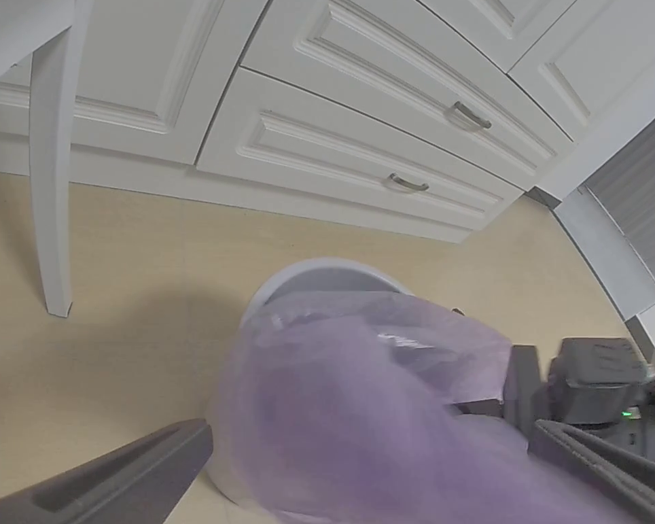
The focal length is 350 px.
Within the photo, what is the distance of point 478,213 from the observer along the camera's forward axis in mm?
881

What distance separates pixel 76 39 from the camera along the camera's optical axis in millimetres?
169

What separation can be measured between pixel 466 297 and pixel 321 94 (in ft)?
2.09

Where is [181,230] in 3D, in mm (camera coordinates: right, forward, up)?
(-236, 550, 49)

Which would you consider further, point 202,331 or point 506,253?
point 506,253

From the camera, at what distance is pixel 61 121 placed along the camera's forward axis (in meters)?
0.20

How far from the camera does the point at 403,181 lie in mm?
668

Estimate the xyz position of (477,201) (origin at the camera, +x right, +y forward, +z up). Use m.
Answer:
(0.374, 0.826, 0.153)

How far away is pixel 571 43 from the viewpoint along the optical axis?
0.47 meters

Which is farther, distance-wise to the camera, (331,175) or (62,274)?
(331,175)

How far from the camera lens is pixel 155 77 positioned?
0.39 m

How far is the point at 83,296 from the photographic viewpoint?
0.41 metres

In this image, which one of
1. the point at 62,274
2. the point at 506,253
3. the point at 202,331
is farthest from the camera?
the point at 506,253

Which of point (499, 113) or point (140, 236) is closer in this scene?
point (140, 236)

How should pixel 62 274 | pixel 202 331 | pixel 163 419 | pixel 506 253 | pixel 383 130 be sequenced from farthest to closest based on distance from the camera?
pixel 506 253 > pixel 383 130 > pixel 202 331 > pixel 163 419 > pixel 62 274

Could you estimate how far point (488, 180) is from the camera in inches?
29.91

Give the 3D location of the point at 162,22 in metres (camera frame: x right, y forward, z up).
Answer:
(-0.192, 0.333, 0.265)

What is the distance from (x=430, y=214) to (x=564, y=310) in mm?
869

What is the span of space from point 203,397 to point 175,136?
0.35 m

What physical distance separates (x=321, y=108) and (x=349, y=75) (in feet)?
0.21

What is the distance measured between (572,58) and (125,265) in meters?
0.82

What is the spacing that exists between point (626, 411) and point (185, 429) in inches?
7.17

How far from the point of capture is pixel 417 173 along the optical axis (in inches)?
26.76
